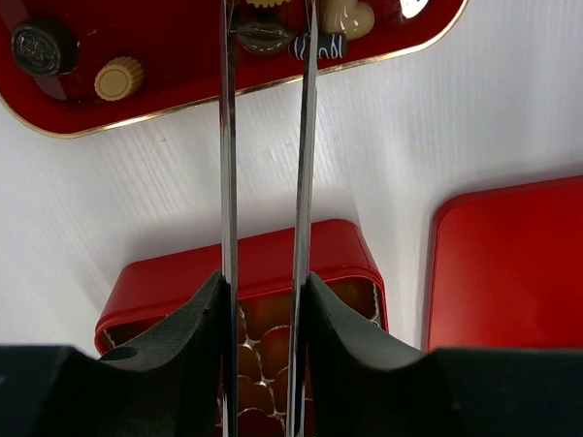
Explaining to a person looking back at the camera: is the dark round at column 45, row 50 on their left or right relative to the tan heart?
Right.
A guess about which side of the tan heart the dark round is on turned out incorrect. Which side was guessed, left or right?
Right.
